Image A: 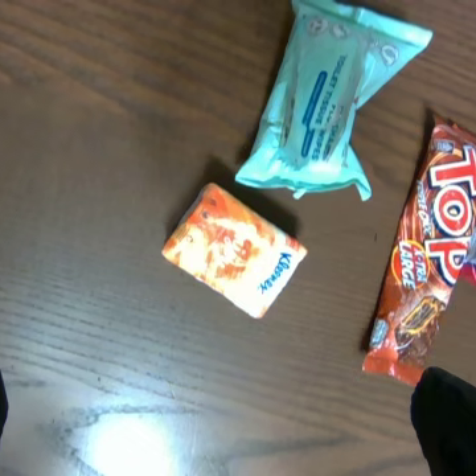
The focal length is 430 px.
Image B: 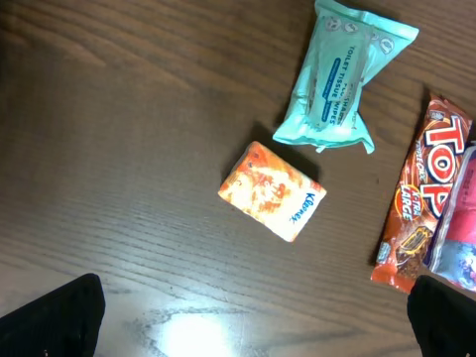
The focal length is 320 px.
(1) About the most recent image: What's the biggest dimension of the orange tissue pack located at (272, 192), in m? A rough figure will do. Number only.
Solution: 0.07
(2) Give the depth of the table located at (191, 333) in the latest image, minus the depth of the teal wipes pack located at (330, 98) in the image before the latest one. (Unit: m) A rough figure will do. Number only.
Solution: 0.05
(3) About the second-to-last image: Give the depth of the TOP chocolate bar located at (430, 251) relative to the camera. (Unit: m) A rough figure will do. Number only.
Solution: 0.29
